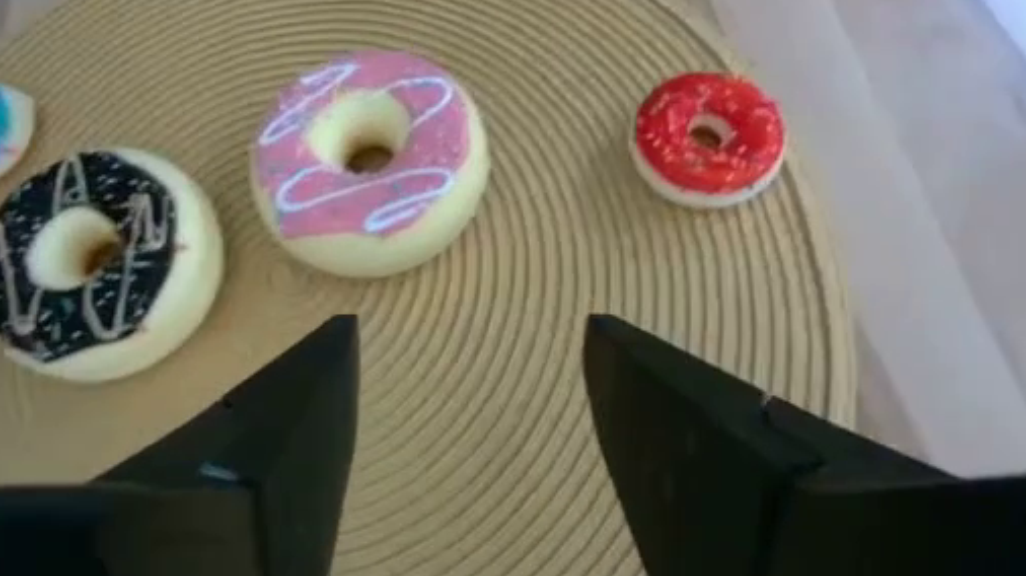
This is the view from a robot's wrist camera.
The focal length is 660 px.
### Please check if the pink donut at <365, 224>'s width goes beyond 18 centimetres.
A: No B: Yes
A

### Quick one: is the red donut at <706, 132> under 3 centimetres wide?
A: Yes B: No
B

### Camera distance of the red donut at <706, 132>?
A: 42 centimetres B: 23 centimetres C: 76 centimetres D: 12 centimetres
B

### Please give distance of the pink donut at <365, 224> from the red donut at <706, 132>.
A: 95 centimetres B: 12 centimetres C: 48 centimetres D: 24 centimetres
B

